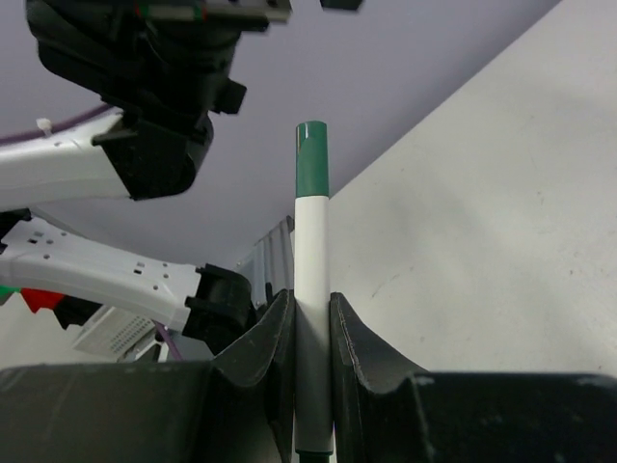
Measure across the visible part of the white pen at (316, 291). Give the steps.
True span ≈ 1.2 cm
Opposite edges: (294, 291), (329, 291)
Apparent span = 329 - 294 = 35 px
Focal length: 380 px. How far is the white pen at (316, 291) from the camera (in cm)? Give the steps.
Depth = focal length · true span / apparent span = 380 · 1.2 / 35 = 13.0 cm
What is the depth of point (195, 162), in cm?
29.0
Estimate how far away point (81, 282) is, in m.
0.390
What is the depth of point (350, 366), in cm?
7.8
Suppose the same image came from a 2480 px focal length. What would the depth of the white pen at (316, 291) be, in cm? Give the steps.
Depth = focal length · true span / apparent span = 2480 · 1.2 / 35 = 85.0 cm
